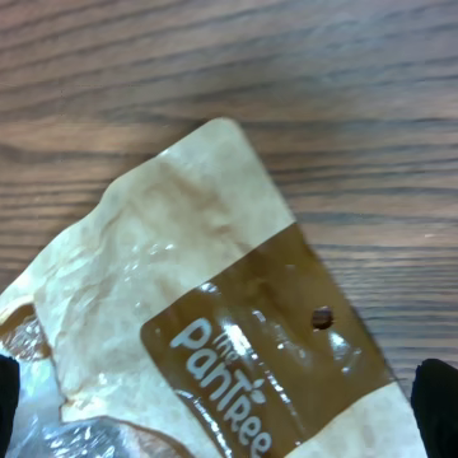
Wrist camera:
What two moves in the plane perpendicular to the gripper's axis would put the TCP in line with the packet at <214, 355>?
left by 0.001 meters, down by 0.034 meters
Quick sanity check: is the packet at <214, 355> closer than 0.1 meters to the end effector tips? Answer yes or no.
yes
